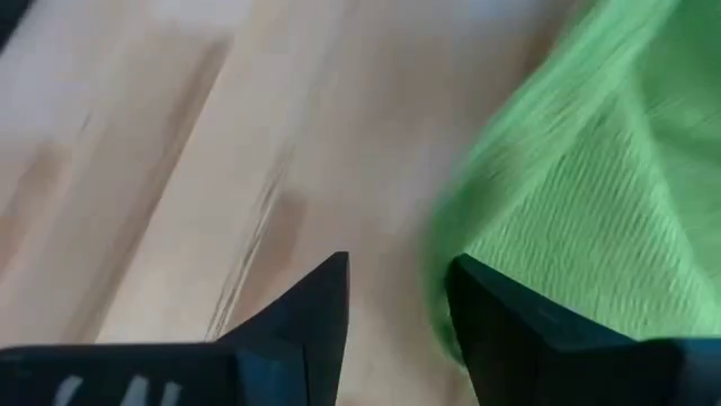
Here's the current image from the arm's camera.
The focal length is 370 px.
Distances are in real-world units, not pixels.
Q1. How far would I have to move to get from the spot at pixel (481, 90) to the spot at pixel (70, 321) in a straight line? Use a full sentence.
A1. The segment joining the spot at pixel (481, 90) and the spot at pixel (70, 321) has a length of 7.1 inches.

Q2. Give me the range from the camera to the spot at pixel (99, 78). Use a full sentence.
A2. The spot at pixel (99, 78) is at a depth of 6.0 inches.

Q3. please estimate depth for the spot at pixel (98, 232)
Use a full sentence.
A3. The scene depth at the spot at pixel (98, 232) is 5.4 inches.

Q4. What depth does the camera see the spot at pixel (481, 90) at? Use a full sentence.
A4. From the look of it, the spot at pixel (481, 90) is 5.9 inches from the camera.

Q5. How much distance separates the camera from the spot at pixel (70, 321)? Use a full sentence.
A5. The range from the camera to the spot at pixel (70, 321) is 5.2 inches.

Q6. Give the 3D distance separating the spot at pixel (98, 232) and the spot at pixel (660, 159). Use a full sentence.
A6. A straight line from the spot at pixel (98, 232) to the spot at pixel (660, 159) would be 8.4 inches long.

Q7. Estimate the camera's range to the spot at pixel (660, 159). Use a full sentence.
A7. From where the picture was taken, the spot at pixel (660, 159) is about 5.3 inches away.

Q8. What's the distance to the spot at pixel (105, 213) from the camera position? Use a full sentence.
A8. The z-distance from the camera to the spot at pixel (105, 213) is 5.5 inches.

